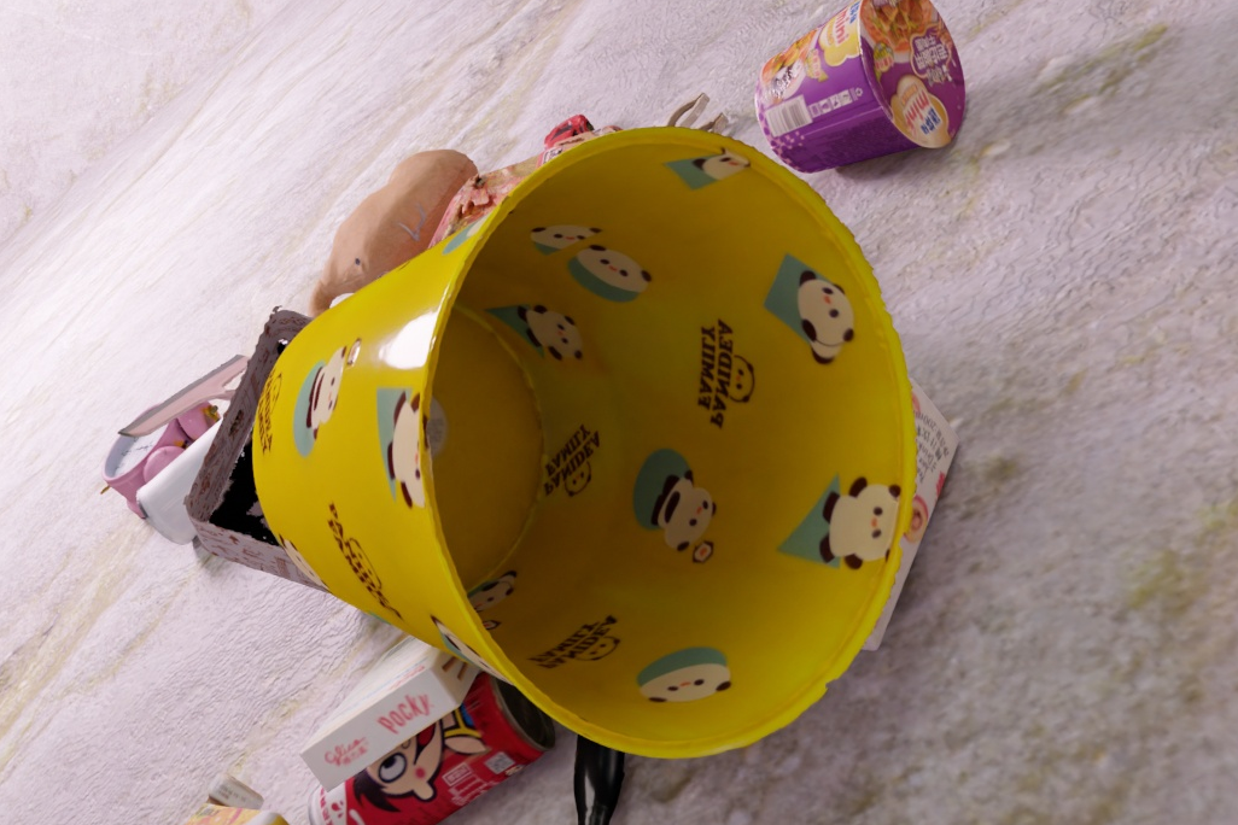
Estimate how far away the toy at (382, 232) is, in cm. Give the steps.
Edge pixels: (464, 153), (310, 315)
Actual size ≈ 21.8 cm
Size in pixels = √((464 − 310)² + (315 − 153)²) = 224 px
Focal length ≈ 1110 px
Distance from the camera = focal length × actual size / size in pixels = 1110 × 21.8 / 224 = 108.0 cm
